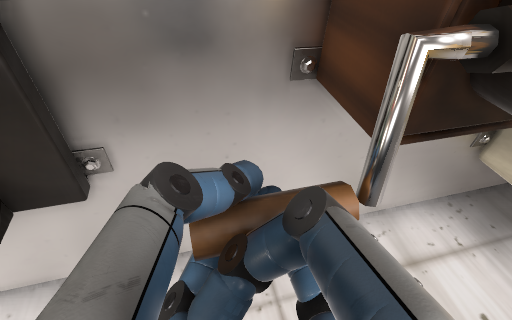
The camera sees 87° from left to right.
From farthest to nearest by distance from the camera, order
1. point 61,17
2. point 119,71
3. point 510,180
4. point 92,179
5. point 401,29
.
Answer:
point 510,180 > point 92,179 > point 119,71 > point 61,17 > point 401,29

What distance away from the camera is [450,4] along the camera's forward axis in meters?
0.115

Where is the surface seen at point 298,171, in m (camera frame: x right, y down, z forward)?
(0.051, 0.014, 0.320)

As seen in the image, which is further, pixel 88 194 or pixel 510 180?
pixel 510 180

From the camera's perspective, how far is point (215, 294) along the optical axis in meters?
0.091

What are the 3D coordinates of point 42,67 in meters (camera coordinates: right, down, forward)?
(-0.141, -0.061, 0.178)

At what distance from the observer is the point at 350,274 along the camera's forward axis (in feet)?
0.183

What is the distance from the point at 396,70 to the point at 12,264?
0.406 metres

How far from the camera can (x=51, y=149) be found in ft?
0.646

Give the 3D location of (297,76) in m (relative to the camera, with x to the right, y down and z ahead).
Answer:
(0.035, -0.071, 0.230)

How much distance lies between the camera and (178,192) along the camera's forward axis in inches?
3.02

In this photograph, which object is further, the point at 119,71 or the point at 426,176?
the point at 426,176

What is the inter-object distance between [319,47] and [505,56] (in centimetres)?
13.9

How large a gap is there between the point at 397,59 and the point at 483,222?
0.492 metres

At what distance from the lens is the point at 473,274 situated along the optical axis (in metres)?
0.374

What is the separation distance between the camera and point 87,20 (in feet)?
0.549

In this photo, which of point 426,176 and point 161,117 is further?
point 426,176

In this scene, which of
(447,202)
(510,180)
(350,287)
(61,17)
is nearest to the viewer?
(350,287)

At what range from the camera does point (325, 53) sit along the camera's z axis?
21.5cm

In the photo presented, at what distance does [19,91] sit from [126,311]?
0.610 ft

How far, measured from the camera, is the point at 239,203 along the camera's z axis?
0.374ft

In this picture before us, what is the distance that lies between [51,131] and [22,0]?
0.083 m

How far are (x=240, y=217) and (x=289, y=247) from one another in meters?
0.031
